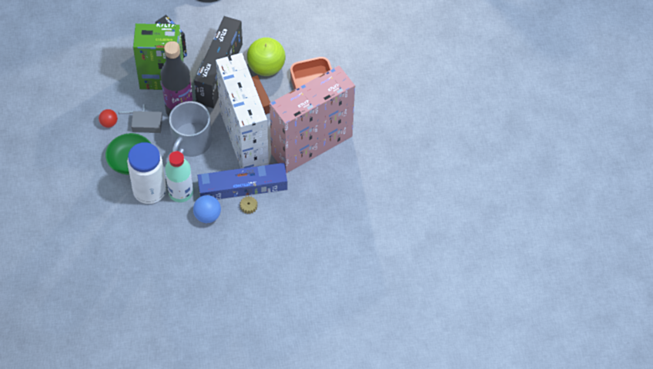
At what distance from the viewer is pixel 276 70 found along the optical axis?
345.0 centimetres

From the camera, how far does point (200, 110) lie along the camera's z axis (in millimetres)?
3367

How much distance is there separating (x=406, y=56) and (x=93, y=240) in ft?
2.606

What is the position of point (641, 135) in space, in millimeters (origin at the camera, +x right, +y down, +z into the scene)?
(668, -104, 3427)

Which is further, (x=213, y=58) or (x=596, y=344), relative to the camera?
(x=213, y=58)

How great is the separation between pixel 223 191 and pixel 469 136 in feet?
1.765

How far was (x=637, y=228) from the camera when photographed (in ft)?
10.880

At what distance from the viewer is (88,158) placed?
3379 mm

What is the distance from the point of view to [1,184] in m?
3.346

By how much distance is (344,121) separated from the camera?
333.9 centimetres

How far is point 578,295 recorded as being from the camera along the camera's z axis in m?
3.239

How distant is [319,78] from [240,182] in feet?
0.895

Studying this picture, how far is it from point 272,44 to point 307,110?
0.282 meters

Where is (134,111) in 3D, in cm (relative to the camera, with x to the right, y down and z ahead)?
(-40.6, -15.4, 341.1)

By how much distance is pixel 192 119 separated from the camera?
3.409m
